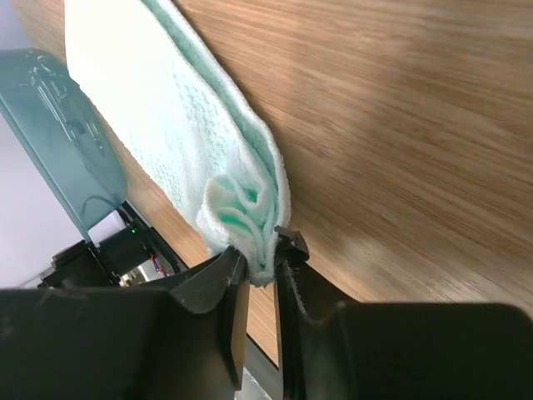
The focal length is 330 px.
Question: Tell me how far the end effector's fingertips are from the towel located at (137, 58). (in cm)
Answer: approx 11.8 centimeters

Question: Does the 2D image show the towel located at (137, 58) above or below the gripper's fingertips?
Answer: above

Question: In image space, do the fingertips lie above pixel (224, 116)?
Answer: no

